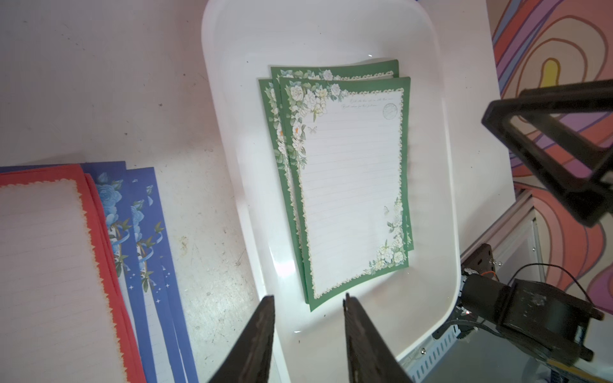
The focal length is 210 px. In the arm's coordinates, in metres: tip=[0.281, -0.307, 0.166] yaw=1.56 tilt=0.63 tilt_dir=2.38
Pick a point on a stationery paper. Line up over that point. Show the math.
Stationery paper: pixel (345, 120)
Spot straight below the gripper: (262, 255)
Gap right in the image ≈ 0.123 m
Gap up in the image ≈ 0.126 m
Image right, in the arm's axes = (cos(yaw), sin(yaw)) = (cos(1.56), sin(1.56)) = (0.011, 1.000)
Image up, in the arm's axes = (-sin(yaw), cos(yaw)) = (-1.000, 0.011)
Move = gap right × image right + gap up × image up = 0.123 × (0.011, 1.000) + 0.126 × (-1.000, 0.011) = (-0.125, 0.124) m
Target = tip + move = (0.281, -0.307) + (-0.125, 0.124) = (0.156, -0.183) m
Distance to move = √((-0.125)² + 0.124²) = 0.176 m
Lined up already (within 0.02 m)? 0.176 ≥ 0.02, so no
